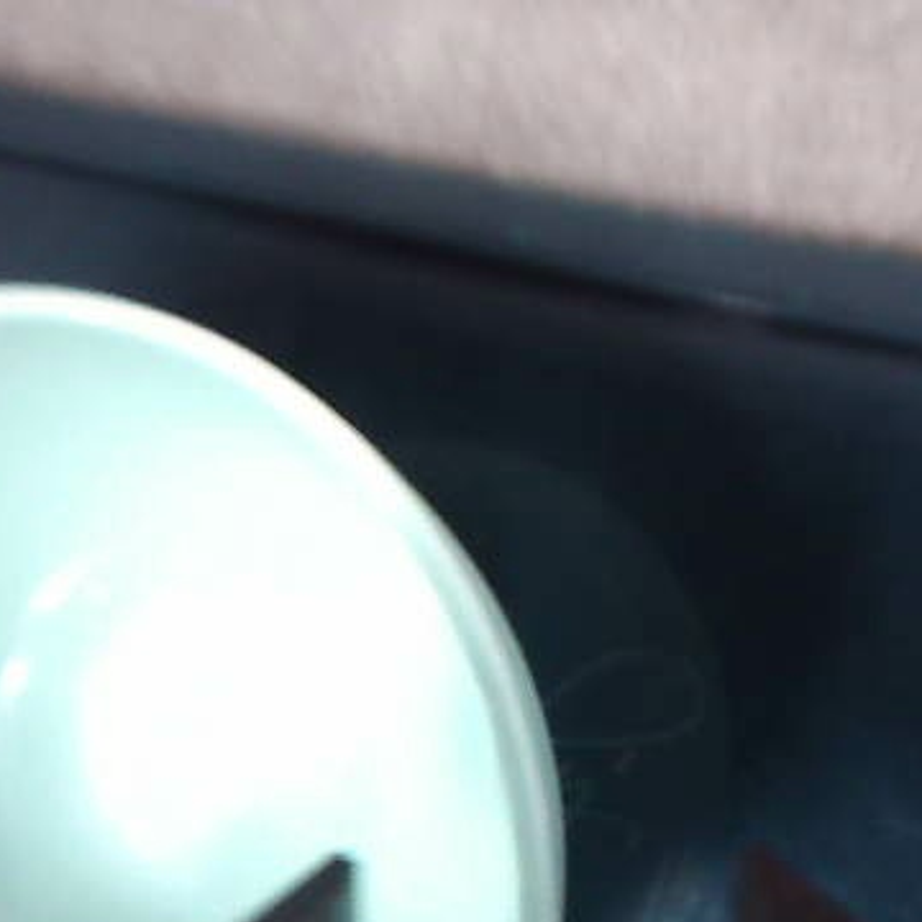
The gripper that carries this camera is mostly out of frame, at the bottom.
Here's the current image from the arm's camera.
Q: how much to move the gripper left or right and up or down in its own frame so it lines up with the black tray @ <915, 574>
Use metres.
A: right 0.045 m / up 0.025 m
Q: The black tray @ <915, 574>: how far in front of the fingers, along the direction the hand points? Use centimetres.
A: 3.1 cm
